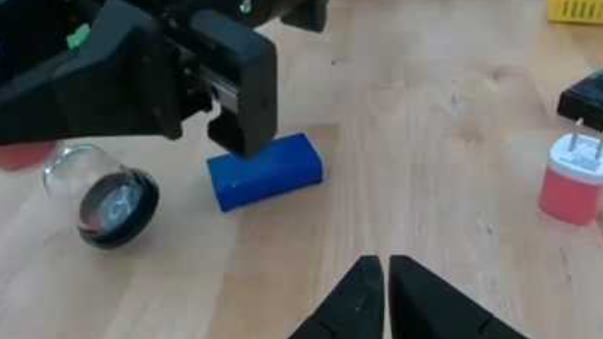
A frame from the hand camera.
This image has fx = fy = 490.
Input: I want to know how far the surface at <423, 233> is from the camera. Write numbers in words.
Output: two hundred forty-six millimetres
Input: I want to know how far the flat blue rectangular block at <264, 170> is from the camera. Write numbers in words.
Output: two hundred seventy-eight millimetres
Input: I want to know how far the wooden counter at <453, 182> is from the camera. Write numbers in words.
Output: two hundred seventy-four millimetres
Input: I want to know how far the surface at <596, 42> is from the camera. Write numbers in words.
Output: three hundred eighty-five millimetres
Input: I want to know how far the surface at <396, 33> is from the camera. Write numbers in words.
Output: four hundred forty millimetres
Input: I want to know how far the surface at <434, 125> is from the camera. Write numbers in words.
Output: three hundred twenty millimetres
